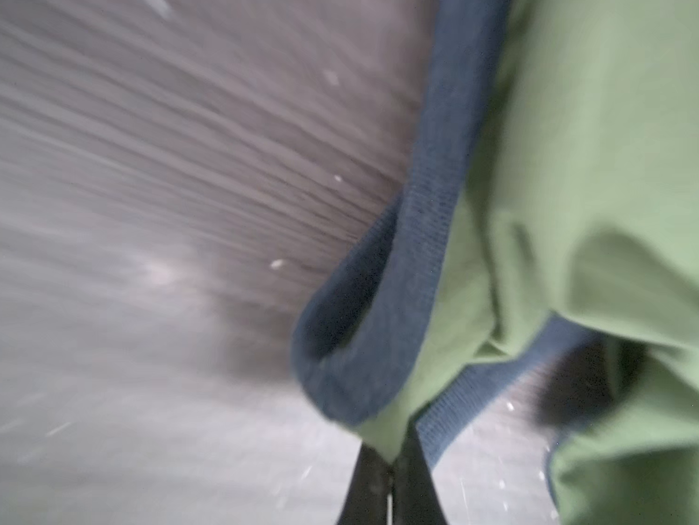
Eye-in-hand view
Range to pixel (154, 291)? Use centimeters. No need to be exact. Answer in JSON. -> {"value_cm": 9}
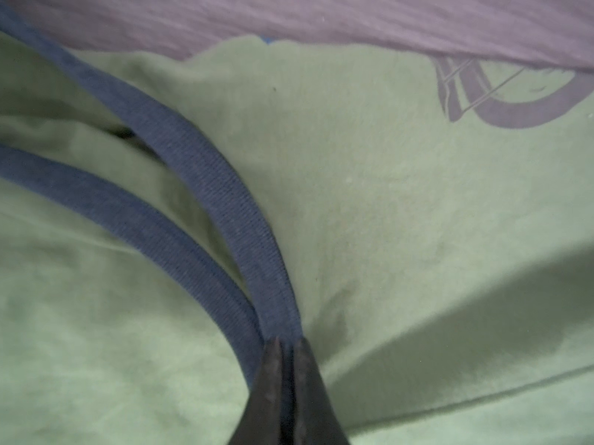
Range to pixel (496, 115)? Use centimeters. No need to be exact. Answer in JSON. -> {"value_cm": 12}
